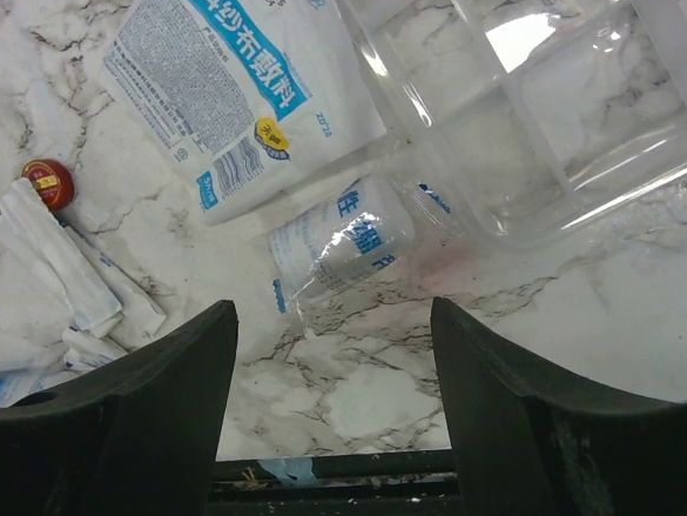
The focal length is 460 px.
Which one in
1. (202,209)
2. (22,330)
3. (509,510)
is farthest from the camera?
(22,330)

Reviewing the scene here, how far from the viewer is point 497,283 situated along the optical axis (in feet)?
0.650

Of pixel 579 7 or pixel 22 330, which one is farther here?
pixel 22 330

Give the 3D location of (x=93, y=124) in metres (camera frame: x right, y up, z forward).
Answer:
(-0.123, 0.066, 0.225)

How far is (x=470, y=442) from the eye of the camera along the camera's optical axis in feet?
0.338

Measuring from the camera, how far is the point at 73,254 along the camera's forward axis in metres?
0.239

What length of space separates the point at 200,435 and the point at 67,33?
203mm

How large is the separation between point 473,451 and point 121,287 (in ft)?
0.680

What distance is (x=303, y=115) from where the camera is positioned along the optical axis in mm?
158

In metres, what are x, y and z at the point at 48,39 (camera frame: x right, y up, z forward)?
(-0.140, 0.104, 0.218)

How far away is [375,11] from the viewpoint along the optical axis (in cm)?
17.7

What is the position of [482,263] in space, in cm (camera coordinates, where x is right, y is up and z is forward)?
(6.0, -0.2, 19.7)

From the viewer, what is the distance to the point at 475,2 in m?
0.167

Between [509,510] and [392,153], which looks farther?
[392,153]

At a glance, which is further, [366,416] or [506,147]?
[366,416]

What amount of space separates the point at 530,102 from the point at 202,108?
0.427 feet

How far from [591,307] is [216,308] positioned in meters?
0.151

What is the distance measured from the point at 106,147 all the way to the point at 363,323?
0.503 ft

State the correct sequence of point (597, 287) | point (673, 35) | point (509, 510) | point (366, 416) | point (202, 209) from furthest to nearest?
1. point (366, 416)
2. point (202, 209)
3. point (597, 287)
4. point (673, 35)
5. point (509, 510)

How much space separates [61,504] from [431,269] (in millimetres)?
163

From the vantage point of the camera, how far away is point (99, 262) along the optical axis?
24.6 centimetres

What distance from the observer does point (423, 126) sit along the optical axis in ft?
0.609

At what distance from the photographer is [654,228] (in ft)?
0.574
